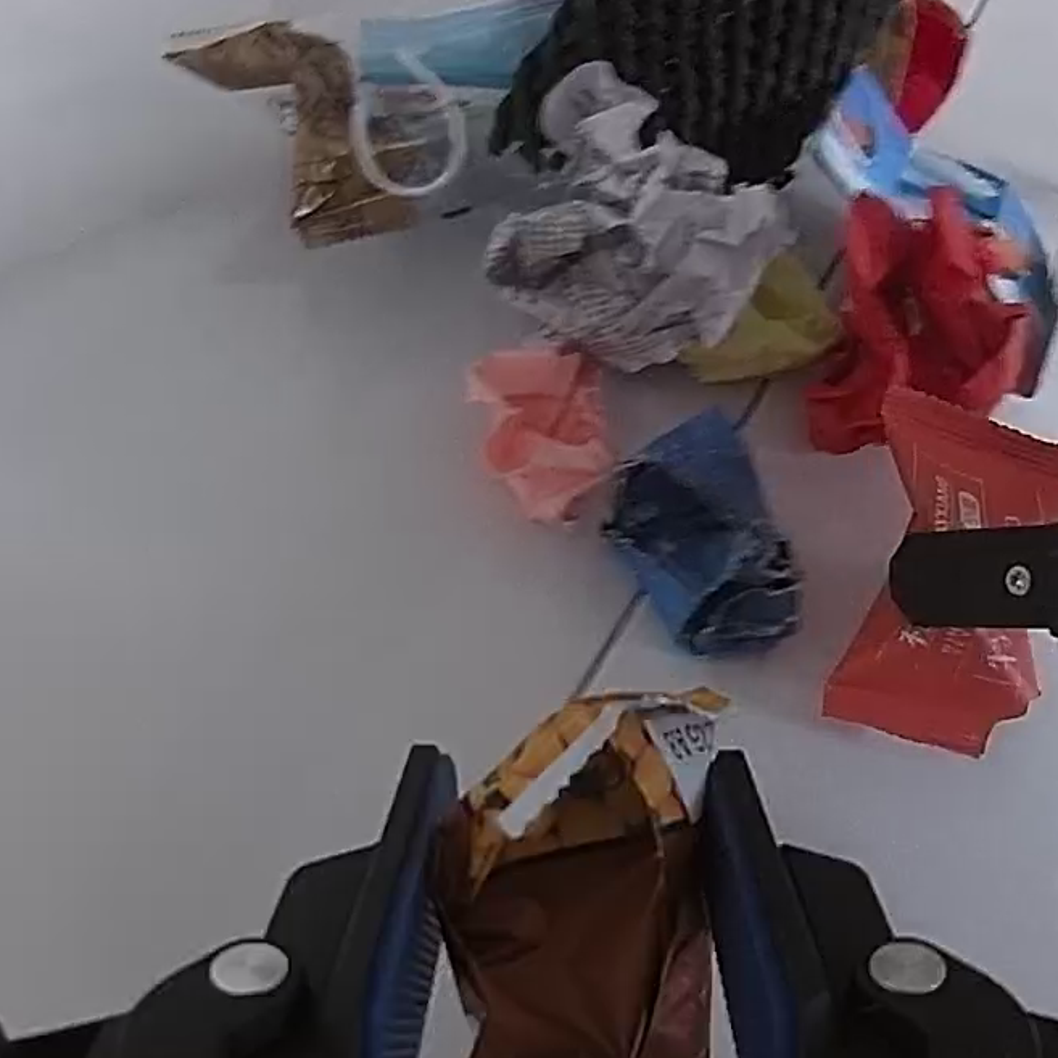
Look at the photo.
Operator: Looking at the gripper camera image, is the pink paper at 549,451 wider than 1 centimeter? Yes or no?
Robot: Yes
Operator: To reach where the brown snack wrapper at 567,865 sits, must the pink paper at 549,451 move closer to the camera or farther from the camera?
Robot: closer
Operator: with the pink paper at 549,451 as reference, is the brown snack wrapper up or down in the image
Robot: down
